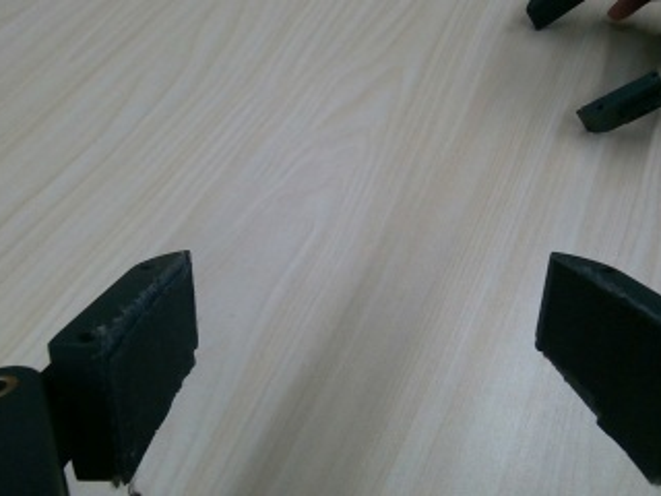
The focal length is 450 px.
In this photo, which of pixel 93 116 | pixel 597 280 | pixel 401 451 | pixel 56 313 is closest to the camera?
pixel 597 280

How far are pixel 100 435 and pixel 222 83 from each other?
0.813 feet

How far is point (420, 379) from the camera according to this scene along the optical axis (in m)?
0.199

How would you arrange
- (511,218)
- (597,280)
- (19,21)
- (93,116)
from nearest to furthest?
(597,280), (511,218), (93,116), (19,21)

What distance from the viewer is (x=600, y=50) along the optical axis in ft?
0.977

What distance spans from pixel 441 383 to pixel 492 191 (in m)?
0.110

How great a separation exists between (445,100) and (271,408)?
20.3 centimetres

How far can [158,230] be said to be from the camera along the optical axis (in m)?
0.227

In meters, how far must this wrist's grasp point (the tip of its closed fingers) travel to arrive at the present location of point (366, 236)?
0.117

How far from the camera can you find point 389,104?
0.271 metres

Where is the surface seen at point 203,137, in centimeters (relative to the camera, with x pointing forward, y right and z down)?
(25.5, -7.2, -6.3)

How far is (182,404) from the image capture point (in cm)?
19.1

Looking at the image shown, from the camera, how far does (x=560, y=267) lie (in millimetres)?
88

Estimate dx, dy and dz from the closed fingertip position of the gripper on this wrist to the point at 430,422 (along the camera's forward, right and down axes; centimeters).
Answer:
(7.7, 3.4, 6.7)

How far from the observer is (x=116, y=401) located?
6.4 centimetres

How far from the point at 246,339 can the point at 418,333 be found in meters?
0.079

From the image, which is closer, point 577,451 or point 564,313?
point 564,313

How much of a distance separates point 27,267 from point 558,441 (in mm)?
256

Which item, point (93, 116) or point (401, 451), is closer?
point (401, 451)

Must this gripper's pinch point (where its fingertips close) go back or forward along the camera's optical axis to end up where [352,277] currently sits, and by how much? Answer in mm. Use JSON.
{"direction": "forward", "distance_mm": 106}

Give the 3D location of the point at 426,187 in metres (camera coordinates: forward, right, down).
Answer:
(0.245, 0.052, -0.033)

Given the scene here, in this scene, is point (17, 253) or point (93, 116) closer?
point (17, 253)

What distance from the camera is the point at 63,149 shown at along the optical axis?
24.9 centimetres

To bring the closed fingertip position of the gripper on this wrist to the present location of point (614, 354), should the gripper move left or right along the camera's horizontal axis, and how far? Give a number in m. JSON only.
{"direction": "right", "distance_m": 0.039}

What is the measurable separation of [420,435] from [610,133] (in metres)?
0.210

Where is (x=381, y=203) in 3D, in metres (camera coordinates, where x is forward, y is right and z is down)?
(0.239, 0.027, -0.024)

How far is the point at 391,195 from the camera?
9.49 inches
